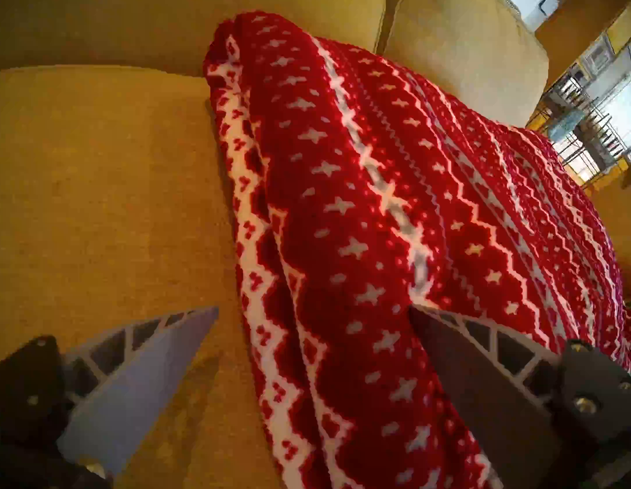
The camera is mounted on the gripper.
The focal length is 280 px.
the blanket at pixel (342, 225)-the point at (474, 219) closer to camera: blanket at pixel (342, 225)
depth reading for the point at (199, 231) (millimeters): 161
camera depth of the point at (274, 285) (millimeters): 124
the point at (322, 78) depth (from camera) (millimeters): 138
lens-to-point at (533, 216) distance (millimeters): 260
